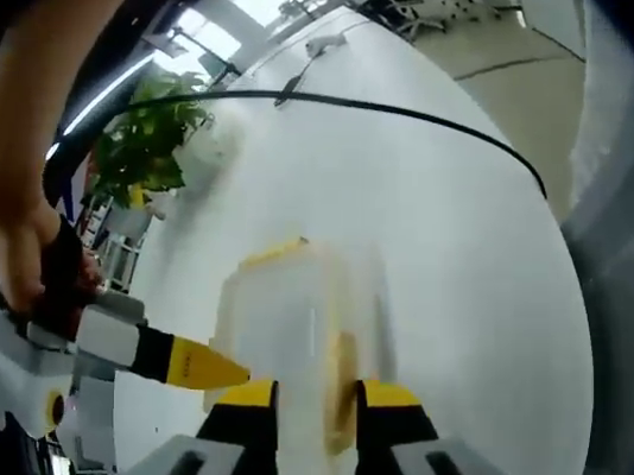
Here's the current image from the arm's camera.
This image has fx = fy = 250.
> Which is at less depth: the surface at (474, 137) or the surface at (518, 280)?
the surface at (518, 280)
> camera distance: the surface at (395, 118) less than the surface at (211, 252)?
yes
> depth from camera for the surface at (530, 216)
0.136 m
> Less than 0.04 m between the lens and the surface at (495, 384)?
no
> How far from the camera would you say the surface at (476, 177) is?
0.177 m
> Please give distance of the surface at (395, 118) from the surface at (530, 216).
0.194 m
